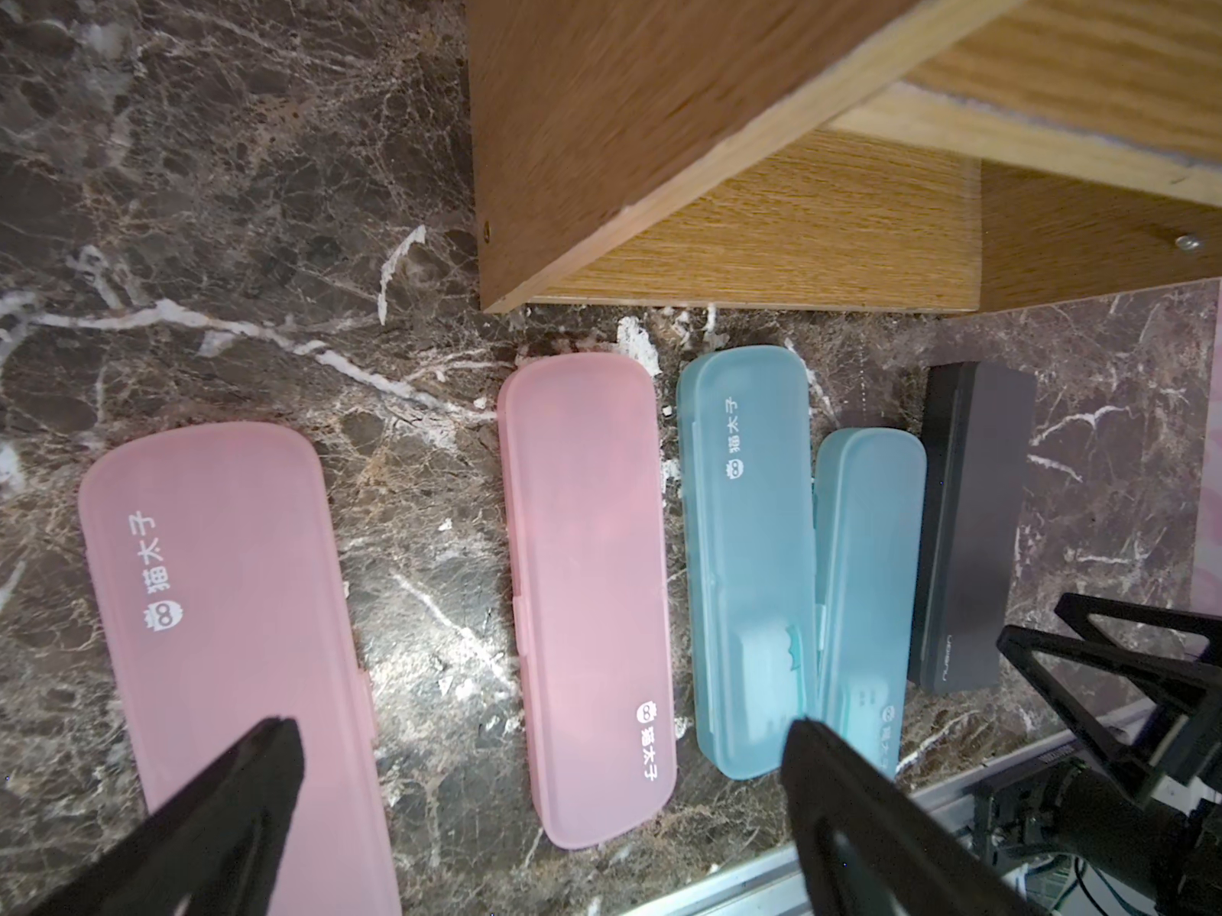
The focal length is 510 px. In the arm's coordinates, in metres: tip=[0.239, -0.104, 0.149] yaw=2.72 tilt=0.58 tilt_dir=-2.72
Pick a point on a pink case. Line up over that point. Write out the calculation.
Pink case: at (202, 503)
Going straight down, the gripper lands at: (412, 565)
Offset right in the image ≈ -0.073 m
Offset up in the image ≈ 0.032 m
Image right, in the arm's axes = (cos(yaw), sin(yaw)) = (cos(2.72), sin(2.72)) = (-0.912, 0.409)
Image up, in the arm's axes = (-sin(yaw), cos(yaw)) = (-0.409, -0.912)
Move = offset right × image right + offset up × image up = -0.073 × (-0.912, 0.409) + 0.032 × (-0.409, -0.912) = (0.053, -0.059) m
Target = tip + move = (0.239, -0.104) + (0.053, -0.059) = (0.292, -0.163) m
Distance to move = √(0.053² + (-0.059)²) = 0.079 m
Already lined up (within 0.02 m)? 0.079 ≥ 0.02, so no
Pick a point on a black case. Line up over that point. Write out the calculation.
Black case: at (981, 395)
Going straight down, the gripper lands at: (412, 565)
Offset right in the image ≈ 0.342 m
Offset up in the image ≈ 0.073 m
Image right, in the arm's axes = (cos(yaw), sin(yaw)) = (cos(2.72), sin(2.72)) = (-0.912, 0.409)
Image up, in the arm's axes = (-sin(yaw), cos(yaw)) = (-0.409, -0.912)
Move = offset right × image right + offset up × image up = 0.342 × (-0.912, 0.409) + 0.073 × (-0.409, -0.912) = (-0.342, 0.073) m
Target = tip + move = (0.239, -0.104) + (-0.342, 0.073) = (-0.103, -0.031) m
Distance to move = √((-0.342)² + 0.073²) = 0.350 m
Already lined up (within 0.02 m)? 0.350 ≥ 0.02, so no
